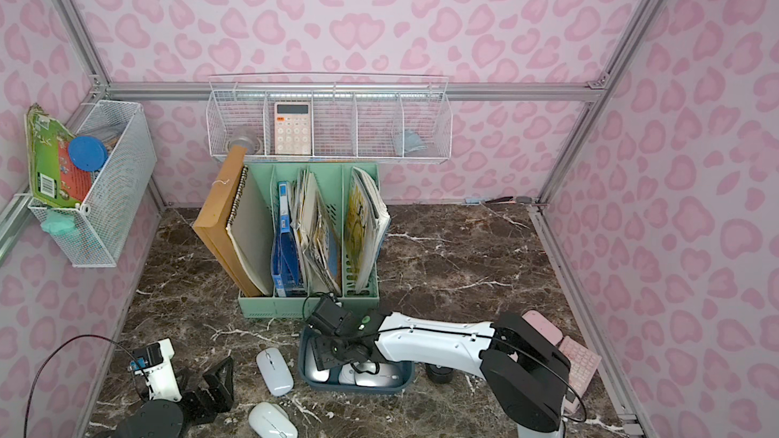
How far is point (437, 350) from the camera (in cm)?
54.8
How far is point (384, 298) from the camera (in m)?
1.024
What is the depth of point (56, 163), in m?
0.733
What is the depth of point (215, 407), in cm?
60.7
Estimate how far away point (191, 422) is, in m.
0.585
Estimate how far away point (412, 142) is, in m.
1.027
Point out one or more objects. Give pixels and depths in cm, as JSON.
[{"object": "flat white mouse", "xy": [270, 423], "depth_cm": 79.7}, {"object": "white rounded mouse", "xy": [278, 378], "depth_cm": 87.7}, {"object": "blue round lid", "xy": [89, 154], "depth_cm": 76.0}, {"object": "white calculator in basket", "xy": [292, 119], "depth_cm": 95.3}, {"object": "white mesh side basket", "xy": [98, 239], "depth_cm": 75.7}, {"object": "brown folder", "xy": [210, 225], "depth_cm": 73.7}]
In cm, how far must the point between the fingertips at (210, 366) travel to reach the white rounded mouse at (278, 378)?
22.7
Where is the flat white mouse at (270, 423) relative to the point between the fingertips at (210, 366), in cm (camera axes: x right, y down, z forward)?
8.8, 14.9, 10.8
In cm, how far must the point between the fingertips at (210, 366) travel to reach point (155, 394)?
12.6
